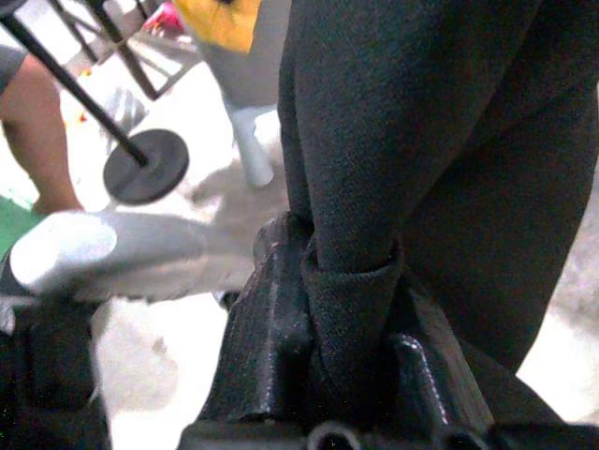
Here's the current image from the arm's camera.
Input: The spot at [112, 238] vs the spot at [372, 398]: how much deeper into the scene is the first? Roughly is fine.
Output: 29 cm
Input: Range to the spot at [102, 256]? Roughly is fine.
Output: 34 cm
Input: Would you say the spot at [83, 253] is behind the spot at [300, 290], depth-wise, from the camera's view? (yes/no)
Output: yes
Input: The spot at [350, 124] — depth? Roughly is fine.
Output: 5 cm
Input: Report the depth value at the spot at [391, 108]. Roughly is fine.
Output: 5 cm
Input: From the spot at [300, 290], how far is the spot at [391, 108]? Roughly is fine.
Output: 3 cm
